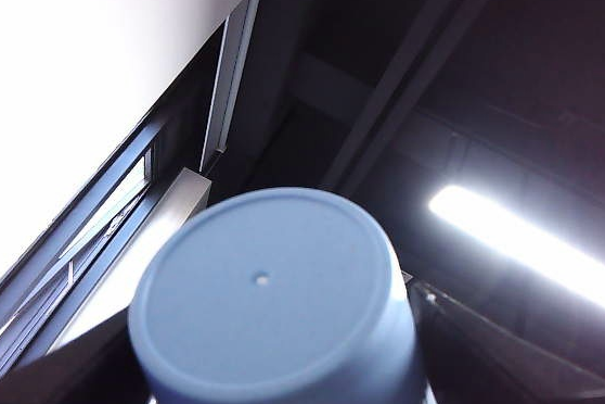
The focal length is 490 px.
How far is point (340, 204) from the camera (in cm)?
11.1
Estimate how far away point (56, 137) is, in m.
1.260
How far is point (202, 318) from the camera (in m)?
0.095
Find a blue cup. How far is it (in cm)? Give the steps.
Pixel: (272, 331)
Edges: (150, 383), (409, 309)
Size in pixels = sqrt((409 - 150)^2 + (383 - 309)^2) = 269 px
True size: about 5.1 cm
Depth = focal length * true size / size in pixels = 490 * 5.1 / 269 = 9.3 cm
